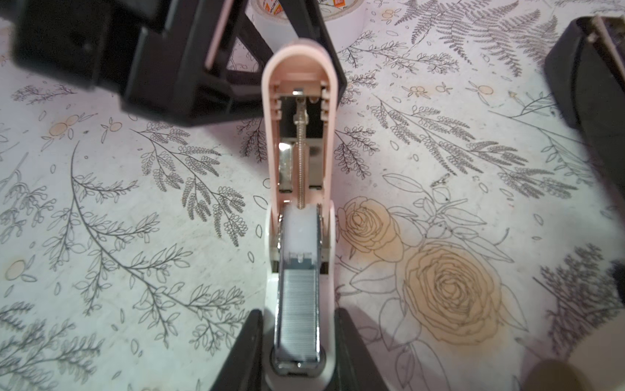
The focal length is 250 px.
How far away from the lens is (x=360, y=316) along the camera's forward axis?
0.104m

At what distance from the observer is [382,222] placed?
124mm

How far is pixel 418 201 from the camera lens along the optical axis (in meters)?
0.128

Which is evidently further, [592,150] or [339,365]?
[592,150]

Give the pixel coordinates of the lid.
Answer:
[300, 63]

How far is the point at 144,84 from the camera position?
0.188 ft

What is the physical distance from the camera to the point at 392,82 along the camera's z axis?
17.2cm

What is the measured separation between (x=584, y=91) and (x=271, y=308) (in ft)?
0.634

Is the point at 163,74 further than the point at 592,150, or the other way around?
the point at 592,150

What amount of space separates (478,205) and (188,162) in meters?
0.158

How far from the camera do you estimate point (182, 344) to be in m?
0.101

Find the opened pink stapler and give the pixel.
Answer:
[327, 167]

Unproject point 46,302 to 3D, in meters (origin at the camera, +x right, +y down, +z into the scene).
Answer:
(-0.121, 0.046, 0.109)

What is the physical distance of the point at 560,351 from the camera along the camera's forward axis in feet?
0.324

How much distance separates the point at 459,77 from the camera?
0.172 metres

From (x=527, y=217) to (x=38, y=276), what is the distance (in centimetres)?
23.4

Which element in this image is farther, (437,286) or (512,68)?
(512,68)

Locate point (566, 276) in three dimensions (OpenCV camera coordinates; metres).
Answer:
(0.105, 0.031, 0.111)
